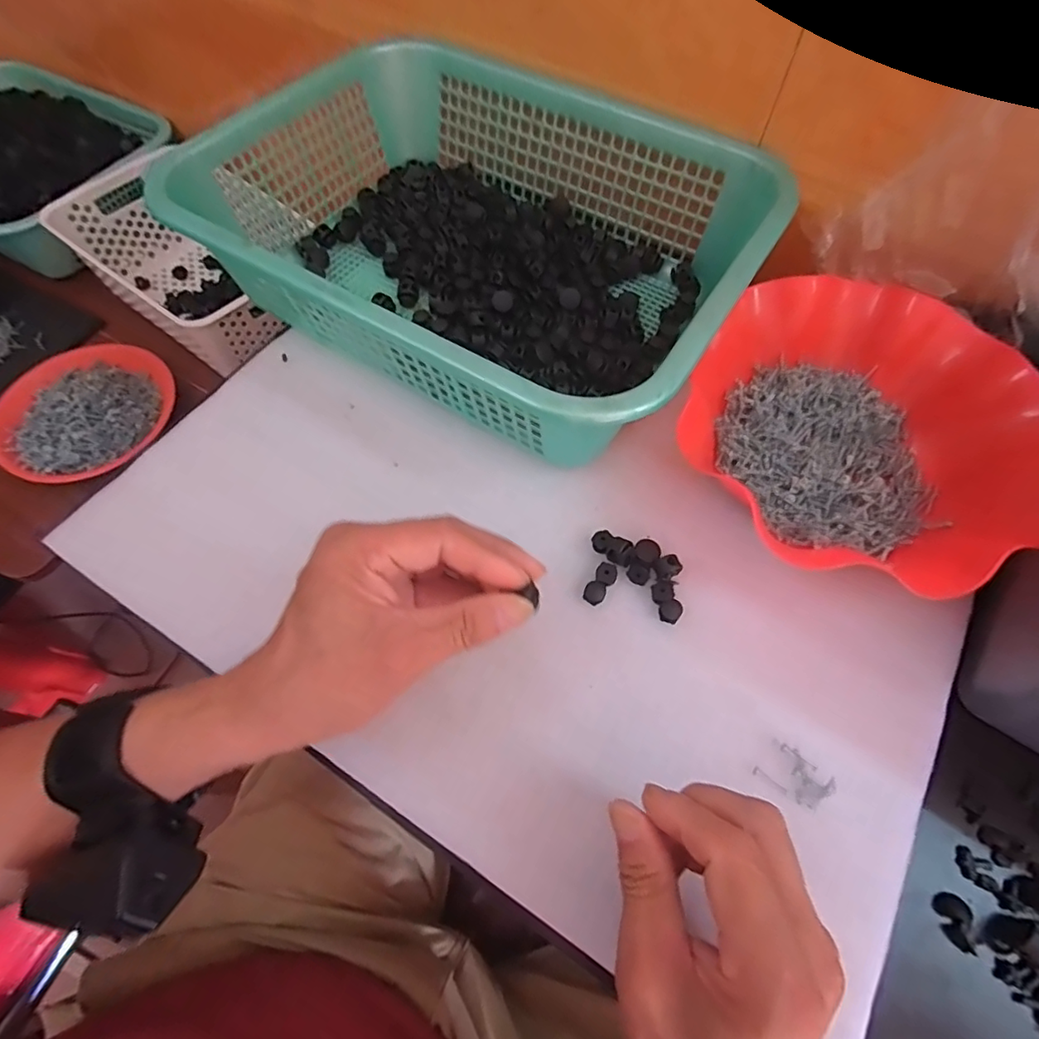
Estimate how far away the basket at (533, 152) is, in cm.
40.9
